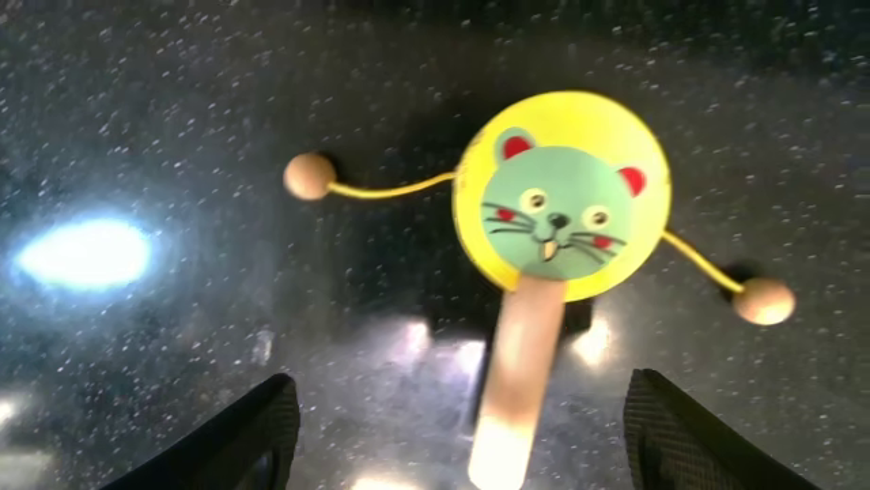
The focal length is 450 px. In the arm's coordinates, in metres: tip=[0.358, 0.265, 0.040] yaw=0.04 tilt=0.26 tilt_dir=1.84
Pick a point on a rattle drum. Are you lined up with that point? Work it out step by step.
Rattle drum: at (560, 204)
Going straight down, the gripper lands at: (440, 334)
Error right in the picture: about 0.027 m
Error up in the picture: about 0.040 m
Picture right, in the arm's axes = (cos(yaw), sin(yaw)) = (cos(0.04), sin(0.04)) = (0.999, 0.040)
Picture up, in the arm's axes = (-sin(yaw), cos(yaw)) = (-0.040, 0.999)
Move = error right * picture right + error up * picture up = 0.027 * (0.999, 0.040) + 0.040 * (-0.040, 0.999) = (0.025, 0.041) m
Goal = tip + move = (0.358, 0.265) + (0.025, 0.041) = (0.383, 0.306) m
Distance to move = sqrt(0.025^2 + 0.041^2) = 0.048 m
Lined up (within 0.02 m)? 0.048 >= 0.02, so no
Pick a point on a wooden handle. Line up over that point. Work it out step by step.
Wooden handle: at (524, 396)
Going straight down, the gripper lands at: (440, 334)
Error right in the picture: about 0.022 m
Error up in the picture: about -0.007 m
Picture right, in the arm's axes = (cos(yaw), sin(yaw)) = (cos(0.04), sin(0.04)) = (0.999, 0.040)
Picture up, in the arm's axes = (-sin(yaw), cos(yaw)) = (-0.040, 0.999)
Move = error right * picture right + error up * picture up = 0.022 * (0.999, 0.040) + (-0.007) * (-0.040, 0.999) = (0.022, -0.006) m
Goal = tip + move = (0.358, 0.265) + (0.022, -0.006) = (0.380, 0.259) m
Distance to move = sqrt(0.022^2 + (-0.006)^2) = 0.023 m
Lined up already (within 0.02 m)? 0.023 >= 0.02, so no
